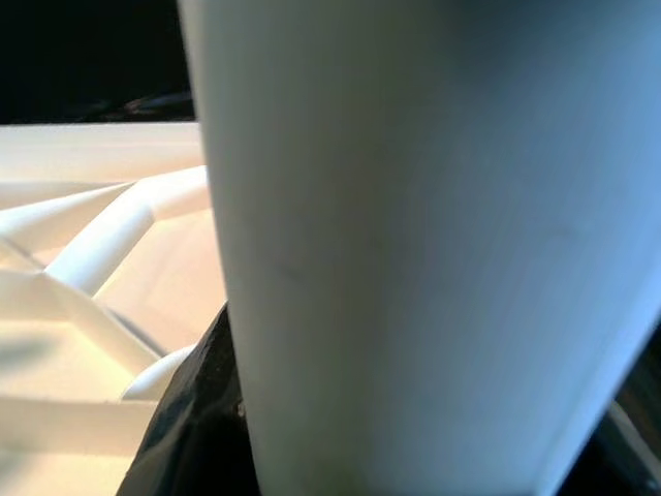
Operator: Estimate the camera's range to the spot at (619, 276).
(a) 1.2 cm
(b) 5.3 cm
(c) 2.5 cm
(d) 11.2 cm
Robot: b
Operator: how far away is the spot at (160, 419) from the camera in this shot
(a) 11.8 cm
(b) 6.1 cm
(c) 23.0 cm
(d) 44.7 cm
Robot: b
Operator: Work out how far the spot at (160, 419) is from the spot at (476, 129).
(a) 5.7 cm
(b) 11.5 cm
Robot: a
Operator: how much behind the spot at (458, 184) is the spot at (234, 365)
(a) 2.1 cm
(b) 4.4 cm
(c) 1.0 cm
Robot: a
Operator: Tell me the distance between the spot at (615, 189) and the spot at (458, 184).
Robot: 1.8 cm.
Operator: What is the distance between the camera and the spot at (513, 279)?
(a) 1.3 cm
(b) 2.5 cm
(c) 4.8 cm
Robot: c
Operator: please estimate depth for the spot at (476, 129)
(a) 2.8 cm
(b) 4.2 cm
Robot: b
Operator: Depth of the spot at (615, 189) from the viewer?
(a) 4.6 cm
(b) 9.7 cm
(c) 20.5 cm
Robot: a
